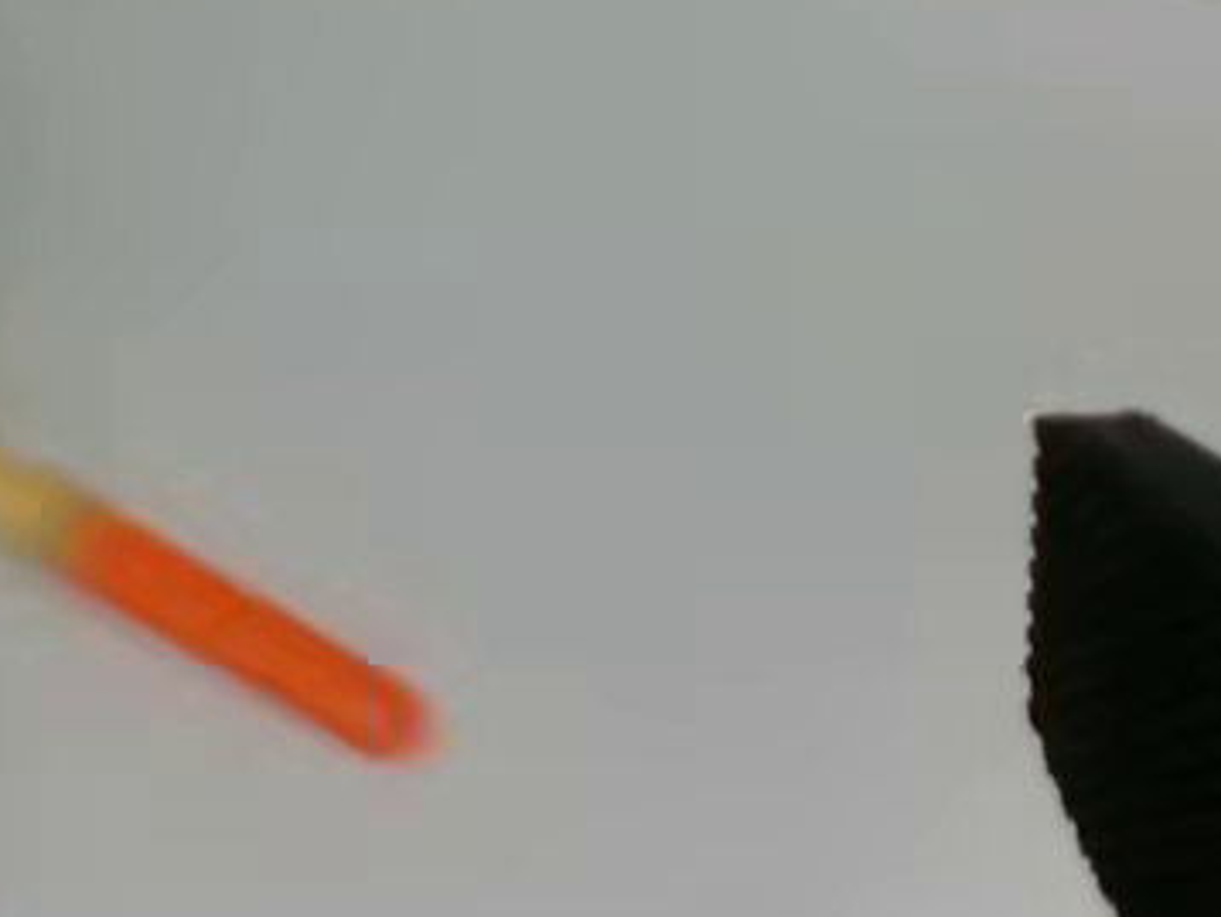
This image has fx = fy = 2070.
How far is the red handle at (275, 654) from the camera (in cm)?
39.0
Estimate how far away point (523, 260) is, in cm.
43.9
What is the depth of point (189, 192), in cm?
42.4
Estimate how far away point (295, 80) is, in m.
0.44
